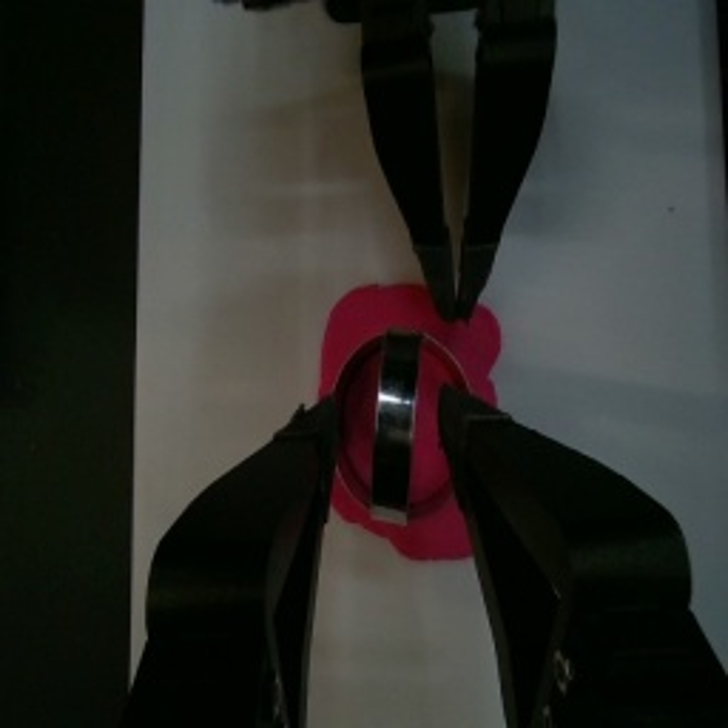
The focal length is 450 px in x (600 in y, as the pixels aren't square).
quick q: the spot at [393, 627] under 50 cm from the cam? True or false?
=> True
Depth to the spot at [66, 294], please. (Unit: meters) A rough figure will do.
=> 0.24 m
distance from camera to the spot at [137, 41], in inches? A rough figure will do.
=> 10 in
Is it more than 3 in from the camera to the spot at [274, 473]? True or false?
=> True
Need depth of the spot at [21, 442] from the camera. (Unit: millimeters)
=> 241 mm
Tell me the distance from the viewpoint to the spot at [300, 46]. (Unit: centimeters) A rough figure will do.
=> 23 cm
